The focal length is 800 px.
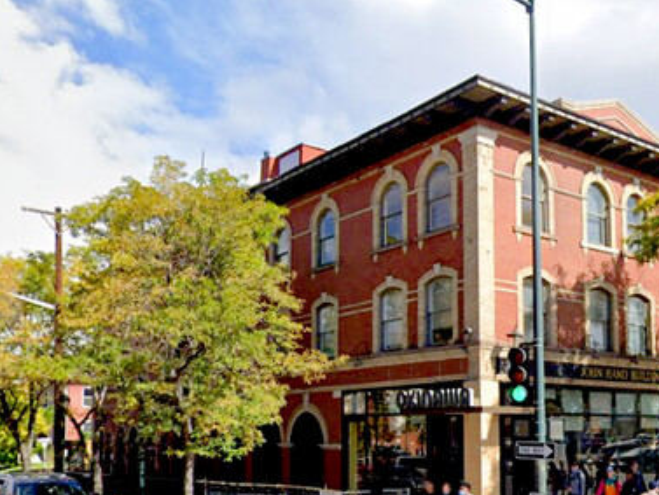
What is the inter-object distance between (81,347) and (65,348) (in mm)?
1479

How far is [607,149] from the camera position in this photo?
75.7 ft

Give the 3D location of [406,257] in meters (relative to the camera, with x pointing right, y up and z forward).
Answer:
(2.27, -0.31, 23.27)

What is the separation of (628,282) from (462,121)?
285 inches

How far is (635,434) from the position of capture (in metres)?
22.6

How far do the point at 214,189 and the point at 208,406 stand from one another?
587 centimetres

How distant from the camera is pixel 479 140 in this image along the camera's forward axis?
2088 centimetres

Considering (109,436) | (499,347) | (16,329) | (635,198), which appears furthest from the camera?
(109,436)

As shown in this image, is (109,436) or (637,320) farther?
(109,436)

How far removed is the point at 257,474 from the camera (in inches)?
1141

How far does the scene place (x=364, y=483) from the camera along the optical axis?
2330 centimetres

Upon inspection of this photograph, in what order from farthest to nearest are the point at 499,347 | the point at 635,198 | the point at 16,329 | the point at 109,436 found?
the point at 109,436, the point at 16,329, the point at 635,198, the point at 499,347

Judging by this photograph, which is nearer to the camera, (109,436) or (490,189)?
(490,189)

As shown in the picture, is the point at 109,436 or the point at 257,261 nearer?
the point at 257,261

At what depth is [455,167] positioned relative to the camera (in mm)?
21831

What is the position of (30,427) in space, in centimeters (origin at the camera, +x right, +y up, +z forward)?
(-1154, -728, 3478)

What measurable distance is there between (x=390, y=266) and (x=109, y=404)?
11610 mm

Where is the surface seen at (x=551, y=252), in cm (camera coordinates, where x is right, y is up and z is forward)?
(621, -12, 2174)

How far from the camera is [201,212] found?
22.3 meters

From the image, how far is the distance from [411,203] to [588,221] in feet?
17.3

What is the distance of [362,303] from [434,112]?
6.38 meters

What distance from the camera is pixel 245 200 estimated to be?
24743mm

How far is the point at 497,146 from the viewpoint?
21294mm
